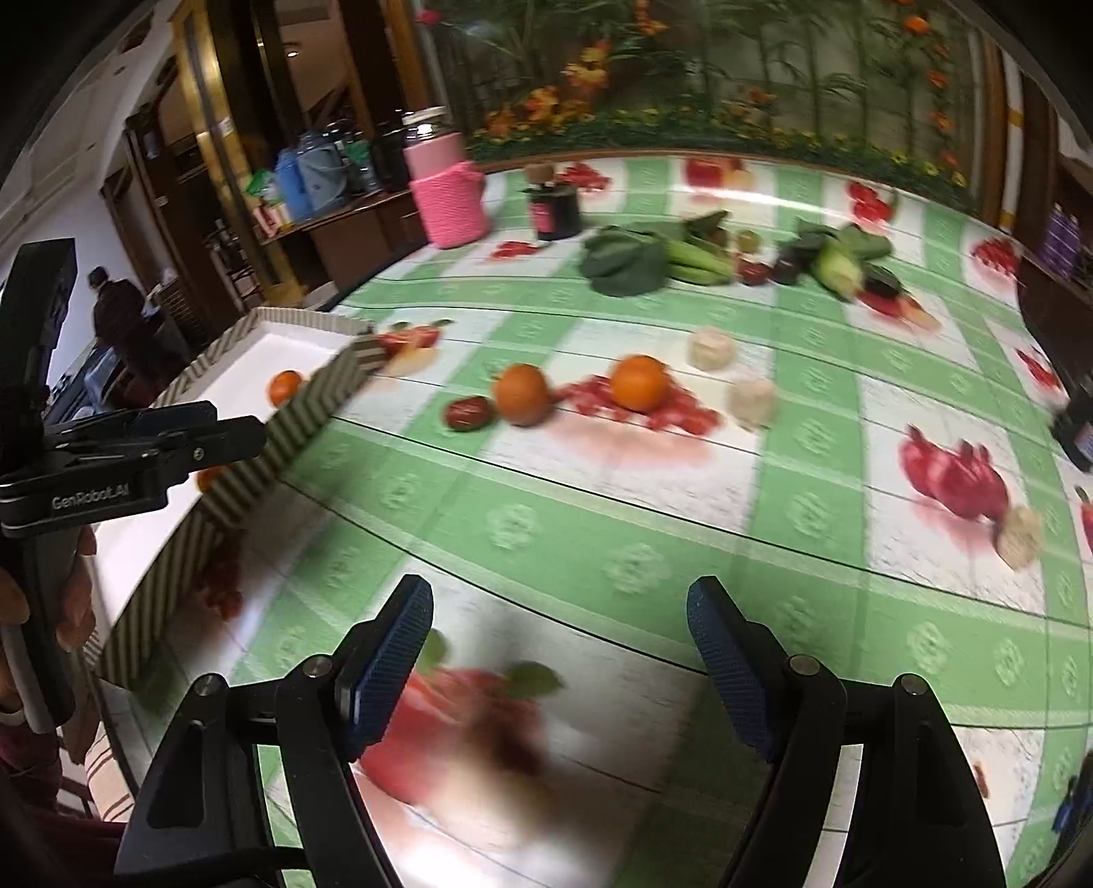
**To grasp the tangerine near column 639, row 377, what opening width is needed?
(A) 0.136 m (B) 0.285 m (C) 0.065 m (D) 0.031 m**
D

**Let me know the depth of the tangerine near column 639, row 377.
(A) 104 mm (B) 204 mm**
B

